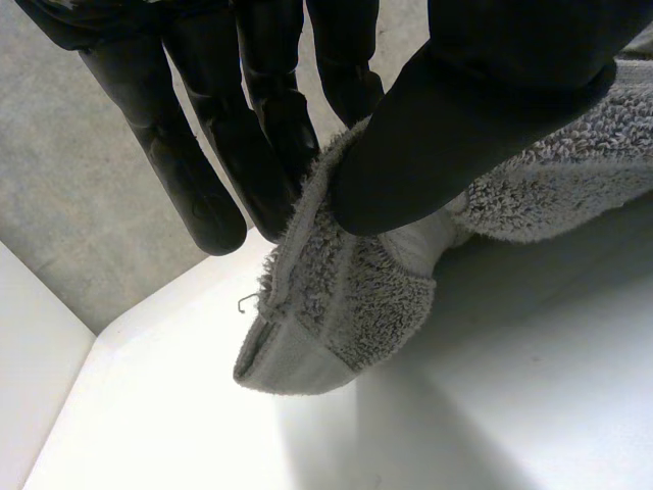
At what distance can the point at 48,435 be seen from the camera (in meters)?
0.438

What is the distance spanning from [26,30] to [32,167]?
0.188 meters

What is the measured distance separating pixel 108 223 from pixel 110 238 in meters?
0.026

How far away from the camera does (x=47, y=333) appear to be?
1.834 feet

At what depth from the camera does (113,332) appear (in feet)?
2.063

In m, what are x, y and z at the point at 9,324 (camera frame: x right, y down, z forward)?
(-0.403, 0.096, 0.503)

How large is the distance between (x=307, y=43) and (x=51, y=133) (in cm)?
42.0

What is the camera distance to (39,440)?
1.390 ft

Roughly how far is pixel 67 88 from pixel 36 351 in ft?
1.225

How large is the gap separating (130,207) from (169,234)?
74mm

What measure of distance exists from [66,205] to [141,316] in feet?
0.689

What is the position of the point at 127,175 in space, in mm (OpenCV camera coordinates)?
(-319, -117, 634)

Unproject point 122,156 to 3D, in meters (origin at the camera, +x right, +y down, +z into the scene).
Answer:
(-0.321, -0.144, 0.625)

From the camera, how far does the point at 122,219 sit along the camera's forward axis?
2.133 feet

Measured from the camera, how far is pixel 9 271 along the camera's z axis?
1.883ft

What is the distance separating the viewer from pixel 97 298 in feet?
2.205

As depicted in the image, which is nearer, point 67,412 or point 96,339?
point 67,412

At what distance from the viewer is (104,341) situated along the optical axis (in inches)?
24.18

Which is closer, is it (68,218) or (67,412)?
(67,412)

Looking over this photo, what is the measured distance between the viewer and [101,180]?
0.625 meters
